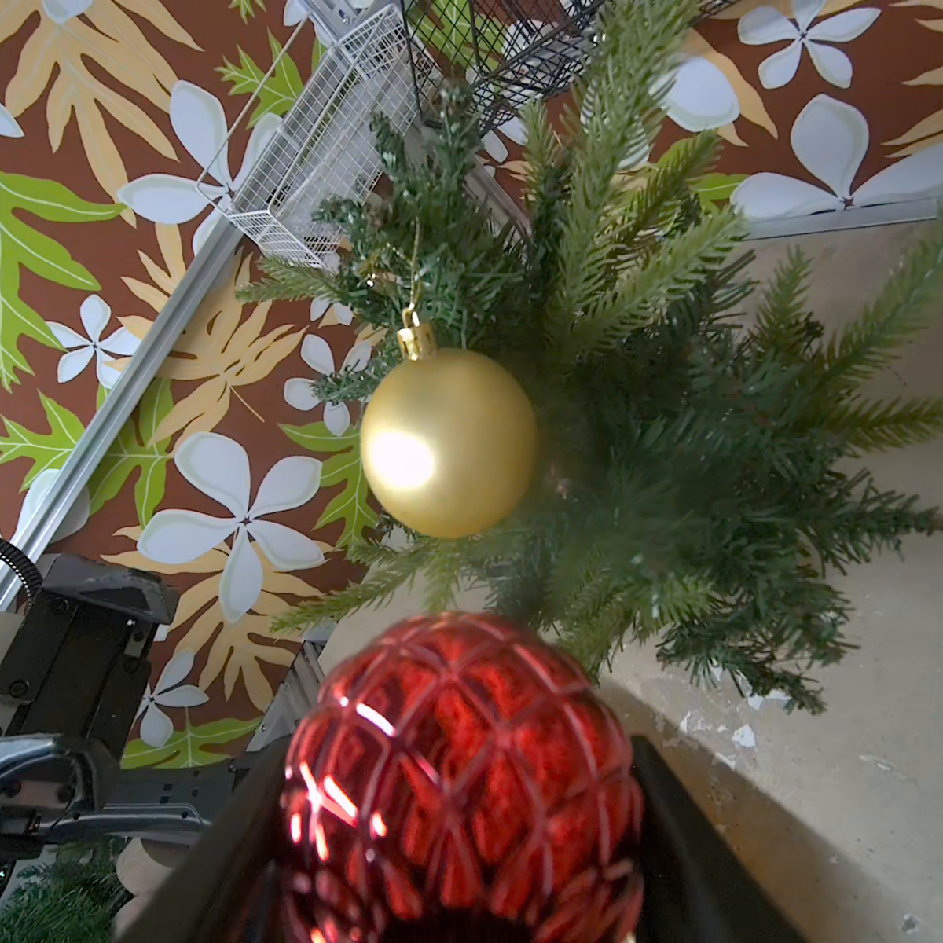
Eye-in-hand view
Q: Pulled directly away from the camera, would the glittery faceted red ball bauble at pixel x=463, y=800 lead the way ahead of the smooth shiny gold ball bauble at pixel x=447, y=427? Answer in JSON.
A: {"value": "no"}
Q: If the smooth shiny gold ball bauble at pixel x=447, y=427 were perfectly sharp in this shot, would any blur on the glittery faceted red ball bauble at pixel x=463, y=800 come from it being in front of the focus or behind the focus? Answer in JSON.
A: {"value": "in front of the focus"}
